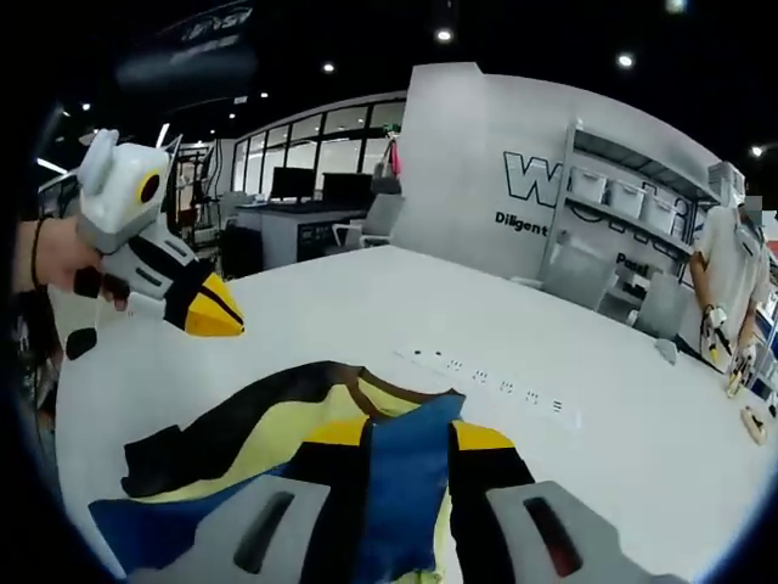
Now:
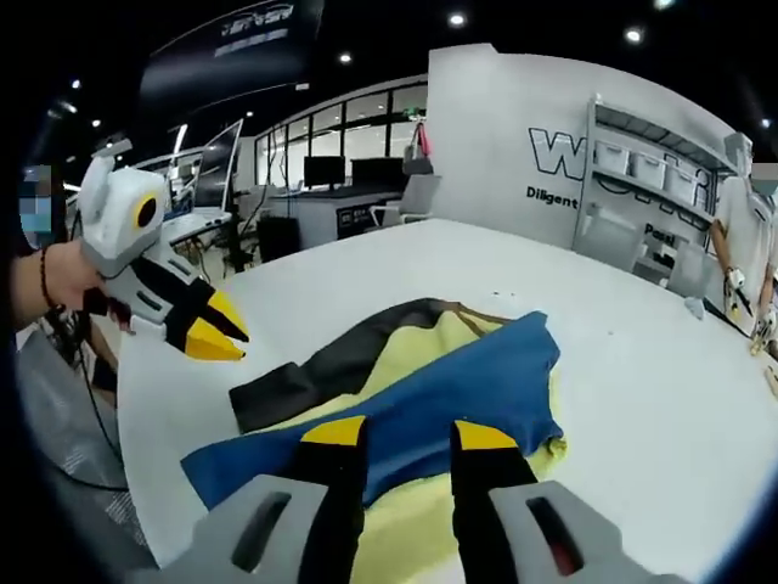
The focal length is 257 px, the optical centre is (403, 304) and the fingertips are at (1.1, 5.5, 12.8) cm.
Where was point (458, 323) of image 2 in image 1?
[347, 401]
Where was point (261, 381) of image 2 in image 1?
[150, 441]
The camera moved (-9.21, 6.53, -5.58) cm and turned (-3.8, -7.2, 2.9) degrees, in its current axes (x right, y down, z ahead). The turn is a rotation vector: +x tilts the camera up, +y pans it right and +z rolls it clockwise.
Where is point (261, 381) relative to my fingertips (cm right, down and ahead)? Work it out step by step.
Match in image 1: (150, 441)
Lens distortion: too large to triangulate
Depth ≈ 23.2 cm
Right of the camera ≈ -14.9 cm
Down from the camera ≈ 8.0 cm
From the fingertips = (right, down, depth) − fingertips = (-14.9, 8.0, 23.2) − (1.1, 5.5, 12.8) = (-16.0, 2.5, 10.4) cm
Between the fingers? no
